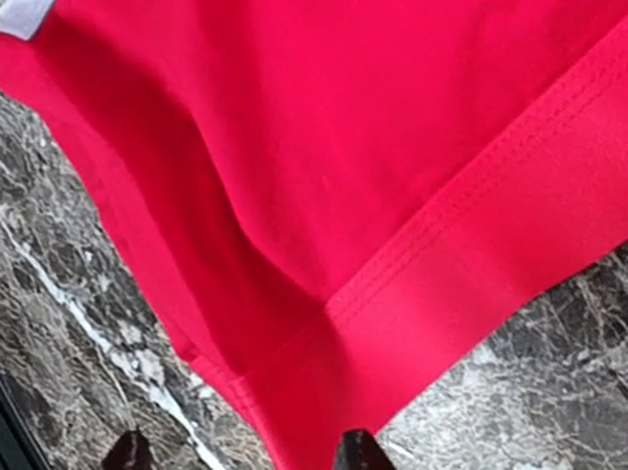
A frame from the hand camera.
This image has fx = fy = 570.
Is pixel x=28, y=38 more remote from the camera than pixel x=517, y=95? Yep.
Is pixel x=115, y=335 more remote from the camera than pixel x=383, y=141? Yep.
